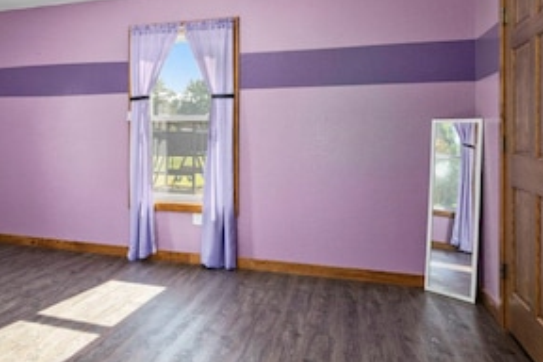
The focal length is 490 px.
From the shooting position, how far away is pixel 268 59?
4492mm

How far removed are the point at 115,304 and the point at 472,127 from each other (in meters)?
2.94

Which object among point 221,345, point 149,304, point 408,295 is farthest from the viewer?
point 408,295

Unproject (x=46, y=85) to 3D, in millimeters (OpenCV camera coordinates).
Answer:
(-2413, -1017, 4833)

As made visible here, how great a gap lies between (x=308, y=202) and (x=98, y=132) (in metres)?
2.17

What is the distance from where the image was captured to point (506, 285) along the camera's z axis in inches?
140

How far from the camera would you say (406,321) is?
11.9 ft

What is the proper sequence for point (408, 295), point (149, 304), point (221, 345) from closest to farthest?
point (221, 345)
point (149, 304)
point (408, 295)

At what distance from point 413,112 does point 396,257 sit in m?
1.19

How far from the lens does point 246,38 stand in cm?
451

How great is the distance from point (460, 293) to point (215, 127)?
227 centimetres

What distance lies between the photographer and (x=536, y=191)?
2997 millimetres

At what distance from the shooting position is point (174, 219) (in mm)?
4791

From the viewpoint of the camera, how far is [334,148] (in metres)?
4.47

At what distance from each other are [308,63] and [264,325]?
2.28 meters

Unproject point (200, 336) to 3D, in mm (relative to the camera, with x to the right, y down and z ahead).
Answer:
(-454, 932, 3048)

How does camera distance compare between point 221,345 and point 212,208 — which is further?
point 212,208

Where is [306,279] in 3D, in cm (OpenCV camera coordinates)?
(23, 82, 445)

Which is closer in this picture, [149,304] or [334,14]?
[149,304]

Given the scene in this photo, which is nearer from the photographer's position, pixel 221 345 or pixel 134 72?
pixel 221 345

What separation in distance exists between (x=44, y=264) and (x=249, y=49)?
2753mm

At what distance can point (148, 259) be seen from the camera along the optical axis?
474cm

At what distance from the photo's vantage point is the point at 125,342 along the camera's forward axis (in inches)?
112
